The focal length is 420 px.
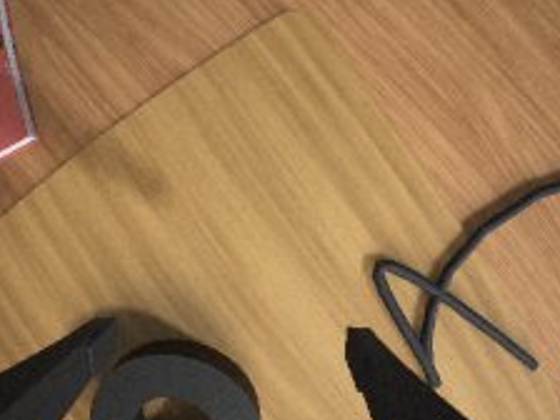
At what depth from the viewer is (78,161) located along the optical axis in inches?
6.24

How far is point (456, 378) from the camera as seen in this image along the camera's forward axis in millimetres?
172

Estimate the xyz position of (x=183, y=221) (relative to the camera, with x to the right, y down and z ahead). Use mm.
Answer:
(-37, 5, 162)

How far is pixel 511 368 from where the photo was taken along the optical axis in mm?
174

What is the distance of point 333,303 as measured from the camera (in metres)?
0.167

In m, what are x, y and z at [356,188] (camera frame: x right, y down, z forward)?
(0.030, -0.008, 0.167)

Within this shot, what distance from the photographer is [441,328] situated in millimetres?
171

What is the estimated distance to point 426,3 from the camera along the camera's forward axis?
171mm

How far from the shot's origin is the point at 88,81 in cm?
16.0

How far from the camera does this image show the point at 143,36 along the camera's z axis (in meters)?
0.161

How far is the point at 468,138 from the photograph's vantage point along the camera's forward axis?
0.566 ft

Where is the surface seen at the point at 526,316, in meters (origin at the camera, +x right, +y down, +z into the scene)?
(0.118, 0.053, 0.176)
